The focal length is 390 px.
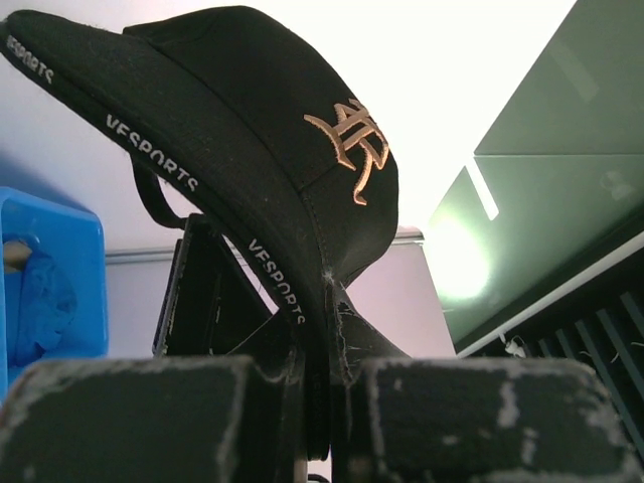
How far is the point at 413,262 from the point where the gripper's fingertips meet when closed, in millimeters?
962

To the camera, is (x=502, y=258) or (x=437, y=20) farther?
(x=502, y=258)

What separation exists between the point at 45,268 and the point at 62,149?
0.225 m

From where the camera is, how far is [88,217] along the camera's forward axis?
785mm

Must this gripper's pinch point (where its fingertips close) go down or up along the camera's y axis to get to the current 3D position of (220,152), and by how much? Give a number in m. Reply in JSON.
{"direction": "up", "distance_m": 0.043}

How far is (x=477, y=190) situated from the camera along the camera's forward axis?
1.148 metres

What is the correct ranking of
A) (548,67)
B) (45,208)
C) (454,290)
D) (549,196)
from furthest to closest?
(454,290)
(549,196)
(548,67)
(45,208)

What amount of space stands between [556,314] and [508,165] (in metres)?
1.376

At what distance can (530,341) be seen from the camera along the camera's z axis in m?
2.253

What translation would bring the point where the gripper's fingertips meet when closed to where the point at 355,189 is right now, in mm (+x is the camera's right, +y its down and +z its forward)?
(15, -41, 15)

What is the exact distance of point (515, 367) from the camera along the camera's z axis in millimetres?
34

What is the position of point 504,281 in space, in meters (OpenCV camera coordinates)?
(0.858, 0.186, 1.861)

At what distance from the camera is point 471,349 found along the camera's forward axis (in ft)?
8.561

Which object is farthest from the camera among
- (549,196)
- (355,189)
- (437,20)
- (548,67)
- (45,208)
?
(549,196)

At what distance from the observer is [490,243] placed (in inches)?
58.44

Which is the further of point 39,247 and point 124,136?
point 39,247

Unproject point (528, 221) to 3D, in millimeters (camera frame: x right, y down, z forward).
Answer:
(719, -72, 1373)

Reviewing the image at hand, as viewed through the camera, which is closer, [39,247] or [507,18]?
[507,18]

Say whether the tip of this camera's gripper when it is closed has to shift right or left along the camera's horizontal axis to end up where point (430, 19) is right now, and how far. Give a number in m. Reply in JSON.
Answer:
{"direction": "right", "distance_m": 0.155}

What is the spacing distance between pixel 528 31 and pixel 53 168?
0.836 m

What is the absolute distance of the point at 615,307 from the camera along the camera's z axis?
1.732m

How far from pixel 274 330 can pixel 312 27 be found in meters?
0.556

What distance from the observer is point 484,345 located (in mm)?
2525

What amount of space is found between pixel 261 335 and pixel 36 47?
81mm

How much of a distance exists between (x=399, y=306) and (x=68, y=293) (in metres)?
0.744

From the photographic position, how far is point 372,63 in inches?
24.25

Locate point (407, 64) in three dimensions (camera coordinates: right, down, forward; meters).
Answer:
(0.132, -0.285, 0.625)
